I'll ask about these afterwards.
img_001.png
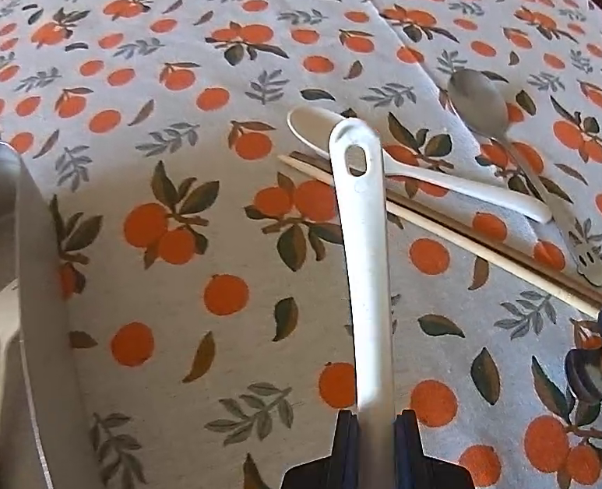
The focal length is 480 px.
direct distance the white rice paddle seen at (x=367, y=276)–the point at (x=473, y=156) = 20 cm
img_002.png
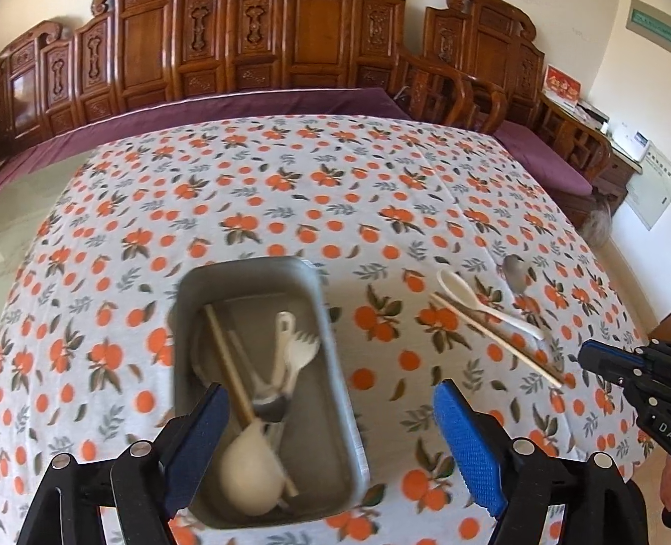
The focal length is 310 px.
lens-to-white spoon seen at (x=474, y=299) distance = 33 cm
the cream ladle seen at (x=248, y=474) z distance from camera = 17 cm
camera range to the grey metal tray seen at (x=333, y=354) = 22 cm
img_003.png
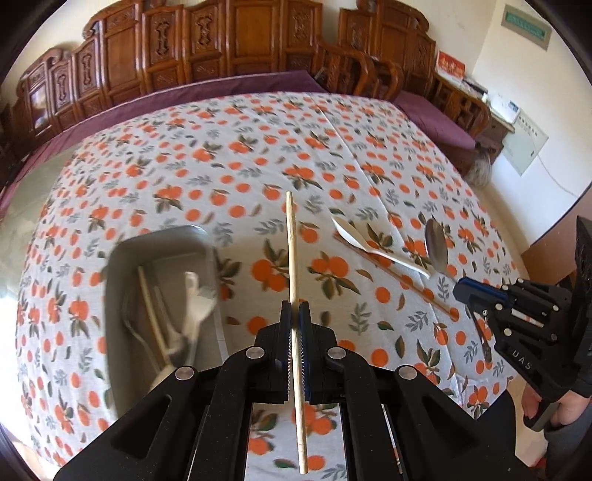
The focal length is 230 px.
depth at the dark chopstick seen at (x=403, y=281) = 27 cm
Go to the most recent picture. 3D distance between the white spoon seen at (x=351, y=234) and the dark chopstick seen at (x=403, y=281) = 9 cm
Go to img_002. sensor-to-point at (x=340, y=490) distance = 19 cm
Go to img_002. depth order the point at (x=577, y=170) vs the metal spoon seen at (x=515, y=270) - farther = the point at (x=577, y=170)
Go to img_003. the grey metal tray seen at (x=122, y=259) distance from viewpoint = 20 cm
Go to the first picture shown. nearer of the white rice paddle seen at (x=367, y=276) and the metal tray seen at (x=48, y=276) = the white rice paddle
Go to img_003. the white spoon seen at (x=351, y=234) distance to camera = 27 cm
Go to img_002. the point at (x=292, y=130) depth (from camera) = 56 cm
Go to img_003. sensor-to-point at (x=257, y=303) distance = 24 cm
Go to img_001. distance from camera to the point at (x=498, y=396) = 20 cm
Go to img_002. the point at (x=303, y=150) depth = 50 cm
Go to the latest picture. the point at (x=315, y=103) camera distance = 50 cm
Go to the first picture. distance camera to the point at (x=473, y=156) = 27 cm
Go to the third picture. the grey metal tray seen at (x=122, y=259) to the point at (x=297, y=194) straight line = 25 cm
